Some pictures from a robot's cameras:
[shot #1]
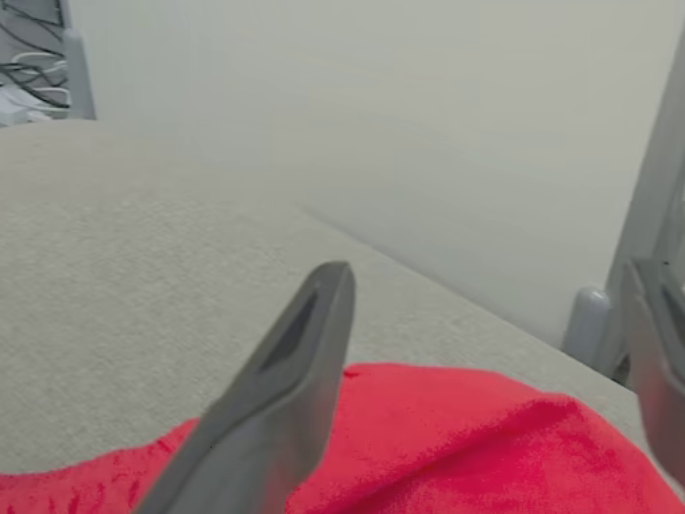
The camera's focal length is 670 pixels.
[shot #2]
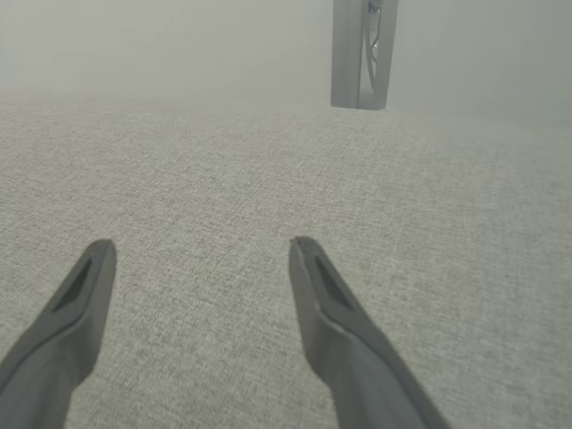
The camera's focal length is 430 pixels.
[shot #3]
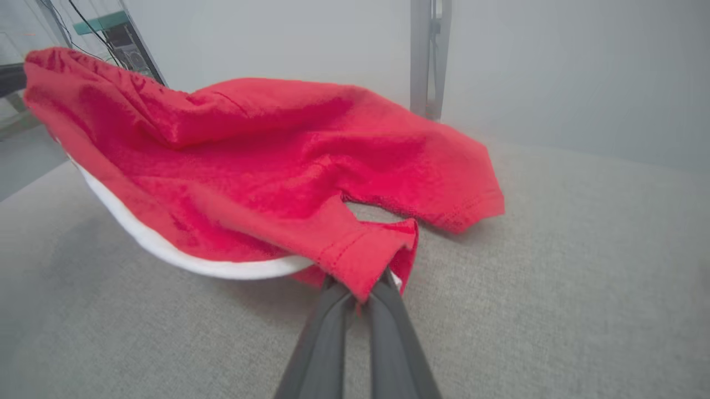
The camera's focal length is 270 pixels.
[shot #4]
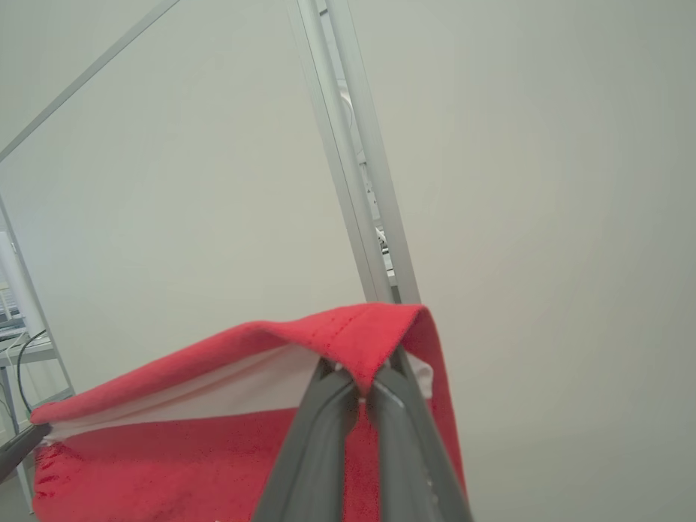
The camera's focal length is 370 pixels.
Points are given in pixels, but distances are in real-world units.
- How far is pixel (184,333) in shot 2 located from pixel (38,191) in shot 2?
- 0.135 metres
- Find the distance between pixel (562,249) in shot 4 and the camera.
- 0.407 metres
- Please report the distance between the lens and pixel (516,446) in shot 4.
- 0.478 metres
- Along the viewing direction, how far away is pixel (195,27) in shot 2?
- 0.613 metres
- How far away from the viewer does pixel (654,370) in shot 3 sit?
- 0.133 metres
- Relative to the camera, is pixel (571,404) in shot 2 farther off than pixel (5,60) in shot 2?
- no
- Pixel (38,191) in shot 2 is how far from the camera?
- 0.212 metres
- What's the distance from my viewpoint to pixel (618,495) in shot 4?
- 0.416 metres
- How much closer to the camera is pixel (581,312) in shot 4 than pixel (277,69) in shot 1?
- 0.435 metres
